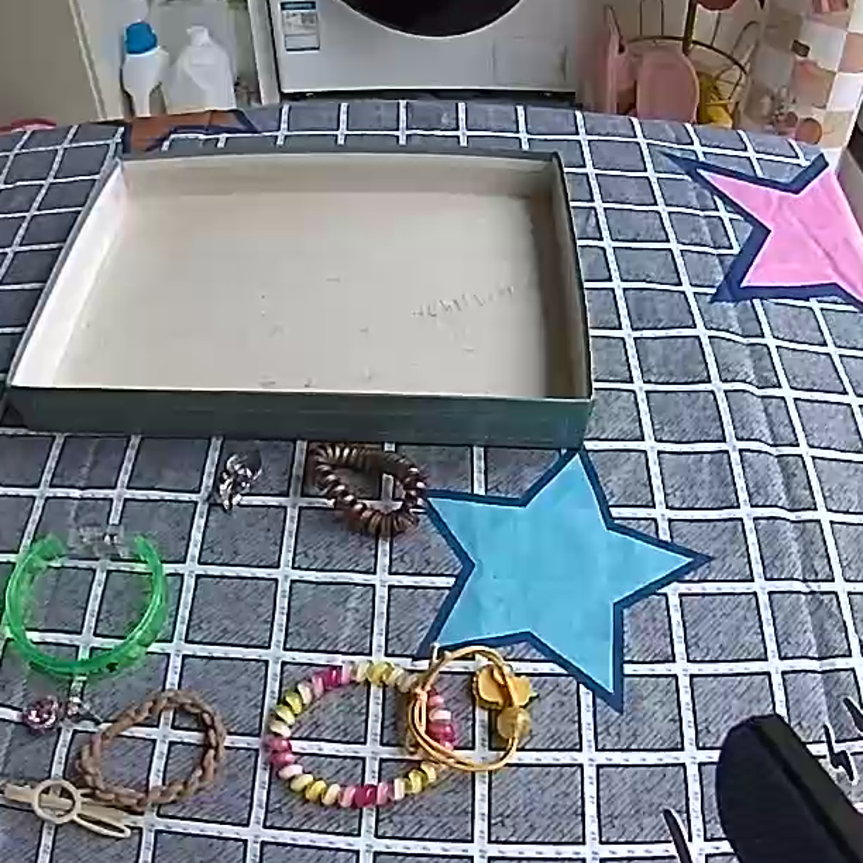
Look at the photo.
Q1. Measuring x from the photo's centre, increasing to the right, is the shallow grey tray at column 258, row 289's horizontal error positive or negative?
A1. negative

Q2. Would someone who claims the shallow grey tray at column 258, row 289 lies left of the image centre be mistaken?
A2. no

